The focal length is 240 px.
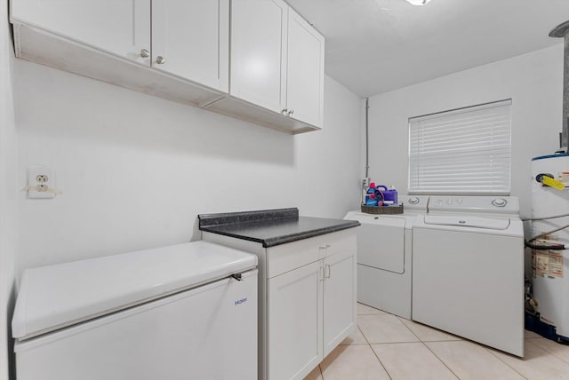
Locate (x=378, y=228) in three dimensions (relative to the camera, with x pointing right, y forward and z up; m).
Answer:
(0.89, 2.31, -0.37)

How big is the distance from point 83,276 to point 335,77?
106 inches

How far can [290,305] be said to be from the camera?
4.13 ft

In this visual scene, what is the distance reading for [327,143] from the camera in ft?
8.61

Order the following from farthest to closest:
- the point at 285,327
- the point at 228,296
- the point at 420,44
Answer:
the point at 420,44, the point at 285,327, the point at 228,296

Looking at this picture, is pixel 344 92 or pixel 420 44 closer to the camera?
pixel 420 44

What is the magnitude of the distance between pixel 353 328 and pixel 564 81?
2.50 metres

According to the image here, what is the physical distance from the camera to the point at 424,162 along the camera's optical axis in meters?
2.80

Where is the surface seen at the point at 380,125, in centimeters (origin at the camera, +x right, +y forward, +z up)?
(122, 309, 82)

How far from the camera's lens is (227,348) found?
38.6 inches

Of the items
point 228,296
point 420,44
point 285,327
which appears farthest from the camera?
point 420,44

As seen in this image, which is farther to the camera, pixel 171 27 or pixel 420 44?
pixel 420 44

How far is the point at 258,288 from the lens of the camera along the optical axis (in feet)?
3.85

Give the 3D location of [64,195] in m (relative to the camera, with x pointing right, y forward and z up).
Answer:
(-0.93, 1.03, -0.02)

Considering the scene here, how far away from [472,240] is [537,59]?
1.75 metres

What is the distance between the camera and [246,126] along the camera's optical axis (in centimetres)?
177

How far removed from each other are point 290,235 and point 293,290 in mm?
300

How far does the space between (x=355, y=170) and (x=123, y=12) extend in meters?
2.72

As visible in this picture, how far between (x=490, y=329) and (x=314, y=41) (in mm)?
2481

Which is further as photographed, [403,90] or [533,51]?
[403,90]

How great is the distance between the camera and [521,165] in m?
2.23

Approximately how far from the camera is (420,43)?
6.62 feet

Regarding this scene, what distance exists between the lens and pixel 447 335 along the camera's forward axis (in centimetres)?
194
